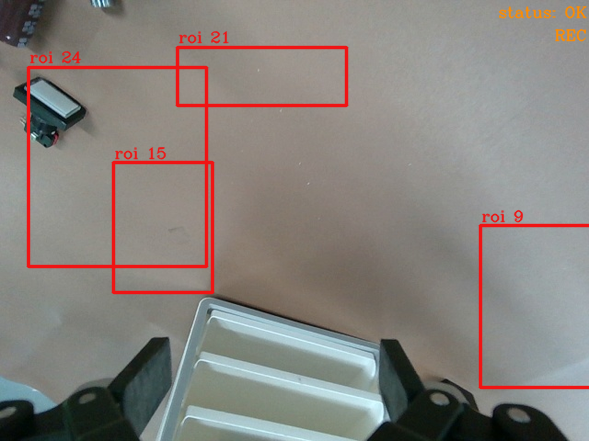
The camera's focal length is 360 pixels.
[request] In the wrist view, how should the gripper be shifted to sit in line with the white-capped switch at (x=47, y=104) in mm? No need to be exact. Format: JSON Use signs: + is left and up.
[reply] {"left_mm": 225, "up_mm": 160}
